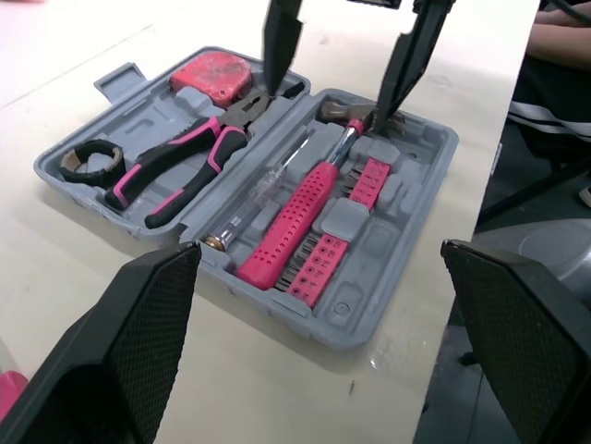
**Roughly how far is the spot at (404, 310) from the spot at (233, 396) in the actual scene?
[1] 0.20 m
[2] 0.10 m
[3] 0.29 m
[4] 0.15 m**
2

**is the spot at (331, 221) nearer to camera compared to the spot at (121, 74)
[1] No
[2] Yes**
2

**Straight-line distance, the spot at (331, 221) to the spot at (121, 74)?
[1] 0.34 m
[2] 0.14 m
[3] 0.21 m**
3

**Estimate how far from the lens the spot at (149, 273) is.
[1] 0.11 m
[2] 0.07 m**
2

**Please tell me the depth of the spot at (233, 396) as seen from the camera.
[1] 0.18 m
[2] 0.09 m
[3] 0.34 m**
1

